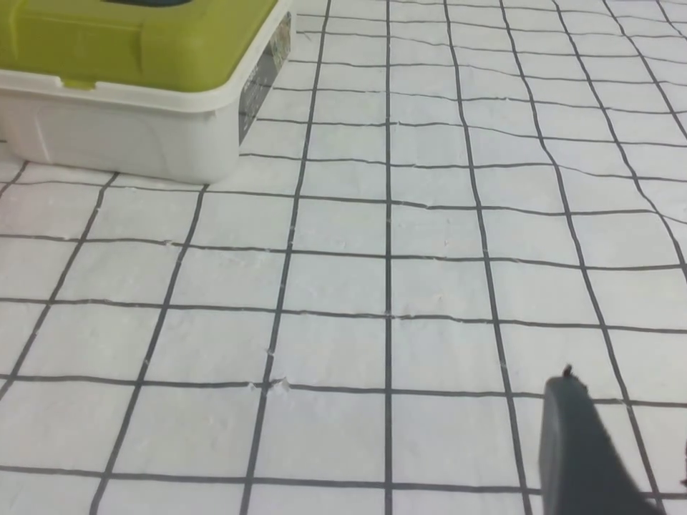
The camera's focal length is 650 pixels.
Where along the depth axis is the white box at [117, 114], counting from the camera? Tell me briefly.

Roughly 391 mm.

Please tell me the depth of the spot at pixel [237, 41] as seen from the camera. Tell me briefly.

404 mm, roughly.

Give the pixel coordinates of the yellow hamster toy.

I don't see any yellow hamster toy in this image.

the depth at the spot at pixel [662, 168]? Answer in a sentence.

Its depth is about 436 mm.

